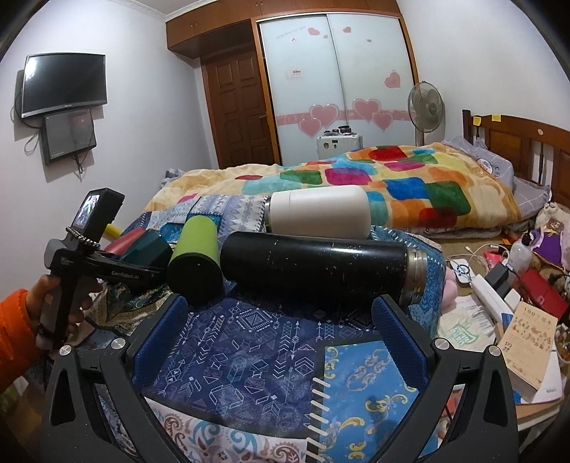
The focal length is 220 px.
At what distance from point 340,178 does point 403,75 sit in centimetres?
186.8

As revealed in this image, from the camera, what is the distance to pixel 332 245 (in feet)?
0.631

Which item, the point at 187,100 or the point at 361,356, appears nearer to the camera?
the point at 361,356

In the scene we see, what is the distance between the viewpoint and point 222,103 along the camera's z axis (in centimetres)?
243.6

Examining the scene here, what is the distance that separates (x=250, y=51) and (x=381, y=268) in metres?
3.050

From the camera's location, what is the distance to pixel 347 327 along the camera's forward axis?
0.178m

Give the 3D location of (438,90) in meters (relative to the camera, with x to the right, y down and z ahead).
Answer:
(1.375, -1.257, 1.199)

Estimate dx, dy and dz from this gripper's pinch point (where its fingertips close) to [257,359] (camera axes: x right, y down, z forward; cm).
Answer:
(-1.9, 6.5, 3.3)

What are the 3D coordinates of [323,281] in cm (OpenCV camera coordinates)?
(3.9, 3.9, 18.5)

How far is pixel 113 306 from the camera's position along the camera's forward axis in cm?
24.4

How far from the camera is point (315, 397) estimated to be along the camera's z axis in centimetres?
12.4

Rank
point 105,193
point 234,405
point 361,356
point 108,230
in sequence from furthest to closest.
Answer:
point 108,230
point 105,193
point 361,356
point 234,405

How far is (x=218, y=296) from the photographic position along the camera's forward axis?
243 millimetres

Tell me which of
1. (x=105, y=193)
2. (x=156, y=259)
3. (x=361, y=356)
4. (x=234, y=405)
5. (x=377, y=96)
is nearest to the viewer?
(x=234, y=405)

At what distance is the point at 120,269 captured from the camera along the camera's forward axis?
0.193 meters

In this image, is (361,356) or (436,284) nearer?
(361,356)

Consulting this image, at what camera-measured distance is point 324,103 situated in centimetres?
179.1

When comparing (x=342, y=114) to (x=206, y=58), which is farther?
(x=206, y=58)

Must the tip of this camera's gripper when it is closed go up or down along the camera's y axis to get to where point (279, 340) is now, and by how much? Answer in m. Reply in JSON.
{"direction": "down", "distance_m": 0.055}

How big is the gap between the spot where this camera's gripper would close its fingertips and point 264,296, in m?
0.111

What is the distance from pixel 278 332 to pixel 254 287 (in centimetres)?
6.3

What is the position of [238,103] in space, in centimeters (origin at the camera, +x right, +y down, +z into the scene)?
(-51.6, -169.0, 241.4)

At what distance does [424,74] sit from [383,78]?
43.2 centimetres

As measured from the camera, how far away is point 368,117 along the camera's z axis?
1.768 m

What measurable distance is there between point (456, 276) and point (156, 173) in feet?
6.979

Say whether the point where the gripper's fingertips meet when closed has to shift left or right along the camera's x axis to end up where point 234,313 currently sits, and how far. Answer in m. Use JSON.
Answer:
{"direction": "left", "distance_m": 0.046}

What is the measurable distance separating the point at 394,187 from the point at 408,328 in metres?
0.678
